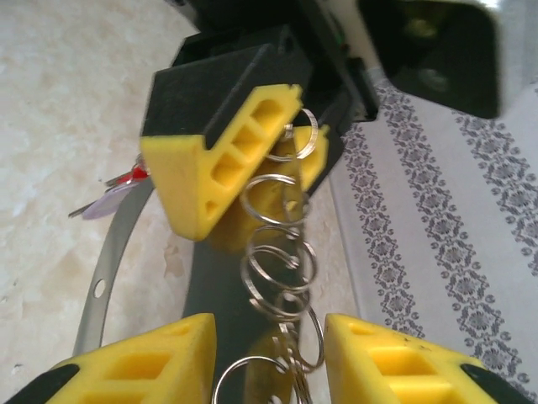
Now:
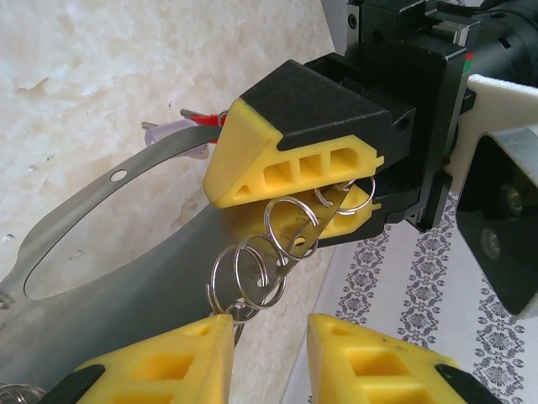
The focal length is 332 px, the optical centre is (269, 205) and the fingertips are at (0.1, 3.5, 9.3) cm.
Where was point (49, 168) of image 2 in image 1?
[20, 291]
